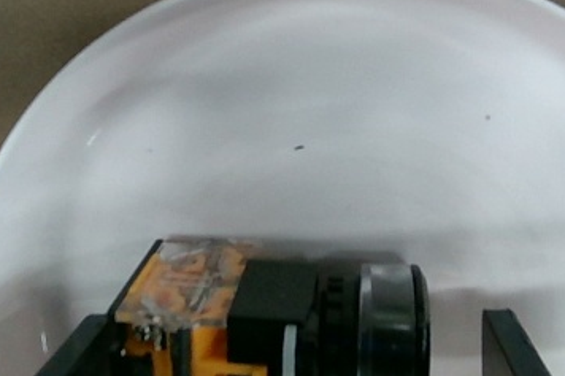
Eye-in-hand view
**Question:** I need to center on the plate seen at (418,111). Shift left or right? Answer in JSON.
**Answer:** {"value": "right"}

